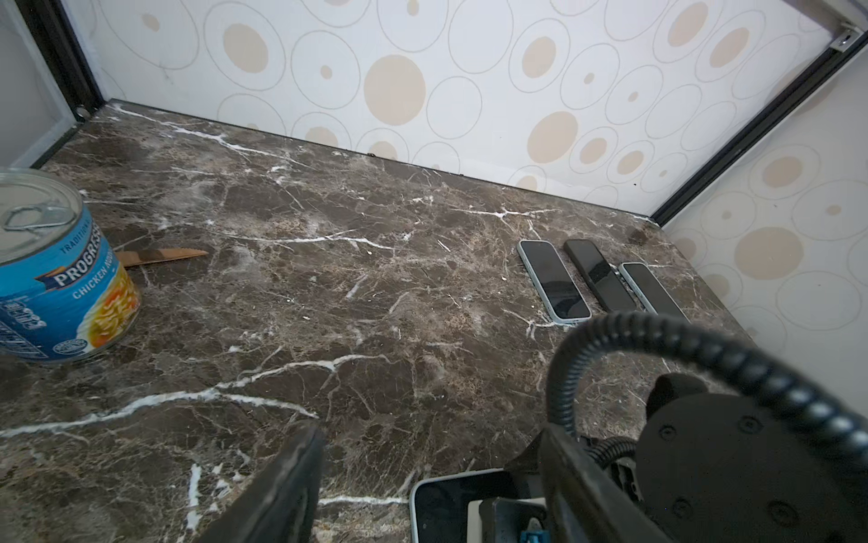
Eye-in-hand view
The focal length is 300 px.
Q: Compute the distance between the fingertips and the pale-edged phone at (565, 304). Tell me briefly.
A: 16.6 in, roughly.
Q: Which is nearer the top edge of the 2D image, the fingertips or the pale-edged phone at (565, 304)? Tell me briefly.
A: The pale-edged phone at (565, 304) is nearer the top of the 2D image than the fingertips.
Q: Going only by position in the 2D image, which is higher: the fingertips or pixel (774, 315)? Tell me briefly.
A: In the 2D image, pixel (774, 315) appears higher than the fingertips.
